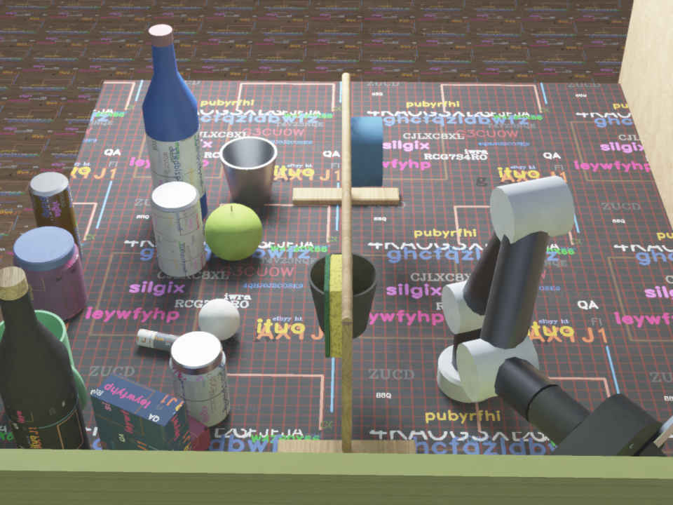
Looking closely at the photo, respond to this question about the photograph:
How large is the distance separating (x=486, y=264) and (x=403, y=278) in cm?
36.1

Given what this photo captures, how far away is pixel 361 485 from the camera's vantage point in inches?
30.78

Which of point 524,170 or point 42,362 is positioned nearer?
point 42,362

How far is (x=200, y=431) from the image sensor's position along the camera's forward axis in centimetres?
122.7

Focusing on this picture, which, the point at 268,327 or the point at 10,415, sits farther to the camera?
the point at 268,327

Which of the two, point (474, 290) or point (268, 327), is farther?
point (268, 327)

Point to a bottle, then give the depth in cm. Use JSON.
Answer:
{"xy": [172, 121], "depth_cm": 145.4}

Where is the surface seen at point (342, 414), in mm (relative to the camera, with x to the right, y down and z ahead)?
(7, 181, 1192)

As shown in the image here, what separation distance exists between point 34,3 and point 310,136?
2354 millimetres

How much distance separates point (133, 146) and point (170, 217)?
0.363 m

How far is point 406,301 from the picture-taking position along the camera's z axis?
144.4 centimetres

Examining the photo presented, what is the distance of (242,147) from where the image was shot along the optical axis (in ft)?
5.290

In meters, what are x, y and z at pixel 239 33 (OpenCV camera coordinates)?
(-0.326, -0.735, 3.588)

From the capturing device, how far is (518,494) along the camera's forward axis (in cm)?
78.5

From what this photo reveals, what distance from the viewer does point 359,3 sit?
12.315 feet

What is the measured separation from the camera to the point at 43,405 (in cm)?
109.3

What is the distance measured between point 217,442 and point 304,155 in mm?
599

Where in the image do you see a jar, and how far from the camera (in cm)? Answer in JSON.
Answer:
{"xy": [52, 271], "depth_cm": 136.0}

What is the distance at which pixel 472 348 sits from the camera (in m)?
1.024
